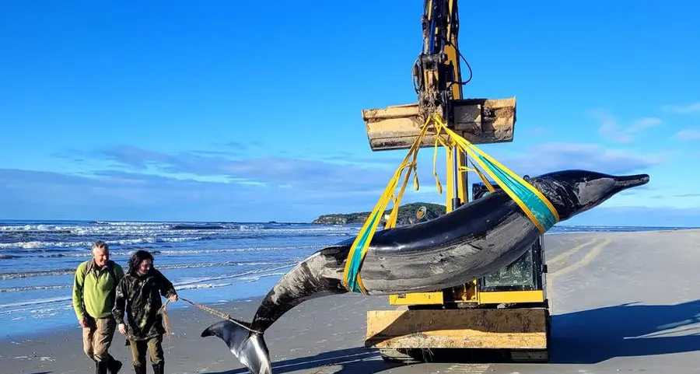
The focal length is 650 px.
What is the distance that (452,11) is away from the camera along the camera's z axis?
8391 mm

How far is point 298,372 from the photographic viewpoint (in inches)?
315

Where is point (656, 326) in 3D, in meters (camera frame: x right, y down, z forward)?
(4.94, 2.24, 10.48)

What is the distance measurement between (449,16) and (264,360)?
478 cm

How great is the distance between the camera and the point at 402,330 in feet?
25.7

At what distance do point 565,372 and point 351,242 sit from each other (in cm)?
333

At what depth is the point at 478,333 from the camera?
762 centimetres

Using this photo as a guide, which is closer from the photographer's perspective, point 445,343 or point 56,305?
point 445,343

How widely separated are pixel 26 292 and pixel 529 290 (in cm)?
1280

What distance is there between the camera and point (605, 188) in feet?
18.5

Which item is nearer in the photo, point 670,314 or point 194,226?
point 670,314

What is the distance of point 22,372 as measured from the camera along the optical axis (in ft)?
27.3

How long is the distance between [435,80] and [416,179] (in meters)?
1.04

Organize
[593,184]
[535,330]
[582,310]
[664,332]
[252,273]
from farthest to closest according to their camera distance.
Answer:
[252,273] → [582,310] → [664,332] → [535,330] → [593,184]

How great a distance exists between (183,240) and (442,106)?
3628 centimetres

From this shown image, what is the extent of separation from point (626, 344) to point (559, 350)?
3.57 feet

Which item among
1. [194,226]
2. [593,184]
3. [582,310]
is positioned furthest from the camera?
[194,226]

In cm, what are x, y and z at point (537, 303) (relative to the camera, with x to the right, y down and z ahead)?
(241, 150, 837)

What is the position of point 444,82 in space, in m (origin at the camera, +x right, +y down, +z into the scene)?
(1.00, -1.11, 6.92)

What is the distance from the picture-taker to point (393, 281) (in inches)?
223

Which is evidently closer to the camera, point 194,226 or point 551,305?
point 551,305

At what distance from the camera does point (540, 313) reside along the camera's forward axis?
7605mm

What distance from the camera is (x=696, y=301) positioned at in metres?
12.8
